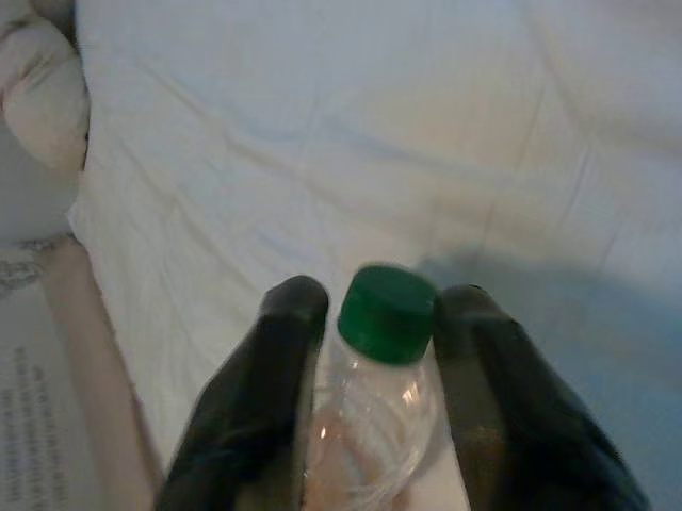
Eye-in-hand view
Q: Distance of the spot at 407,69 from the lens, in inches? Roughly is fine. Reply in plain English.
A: The camera is separated from the spot at 407,69 by 7in.
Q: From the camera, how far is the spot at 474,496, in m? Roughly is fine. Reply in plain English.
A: The distance from the camera to the spot at 474,496 is 0.08m.
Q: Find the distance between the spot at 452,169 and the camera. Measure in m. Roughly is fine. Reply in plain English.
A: The spot at 452,169 has a depth from the camera of 0.16m.
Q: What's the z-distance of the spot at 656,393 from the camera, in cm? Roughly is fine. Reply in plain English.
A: The camera sees the spot at 656,393 at a depth of 11cm.
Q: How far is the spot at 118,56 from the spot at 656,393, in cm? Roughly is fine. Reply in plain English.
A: The direct distance between the spot at 118,56 and the spot at 656,393 works out to 67cm.
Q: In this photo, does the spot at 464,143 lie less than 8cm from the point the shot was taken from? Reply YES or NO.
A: NO.
